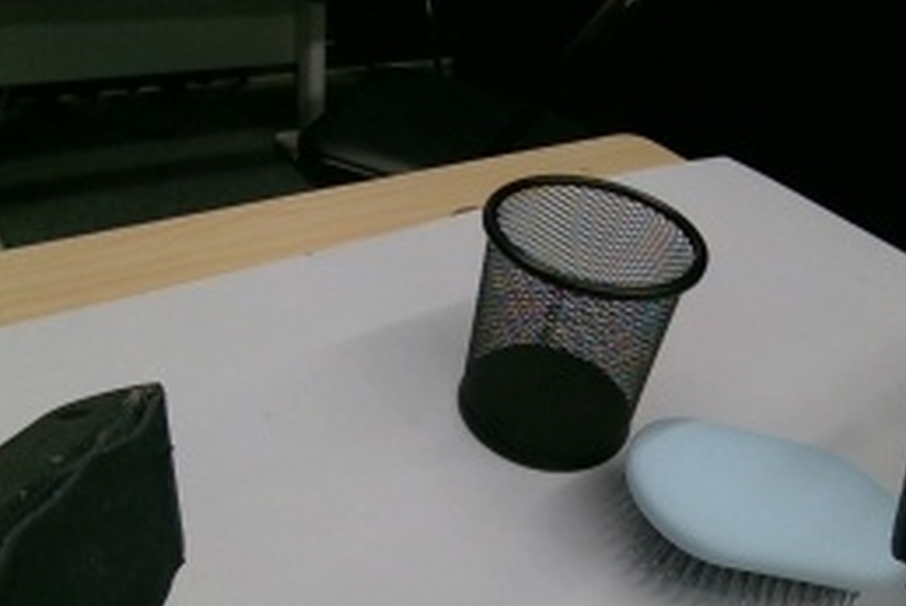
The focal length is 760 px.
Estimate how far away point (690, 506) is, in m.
0.278
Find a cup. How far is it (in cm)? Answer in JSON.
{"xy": [596, 253], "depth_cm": 34.1}
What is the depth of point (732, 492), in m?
0.287
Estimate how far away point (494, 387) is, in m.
0.324
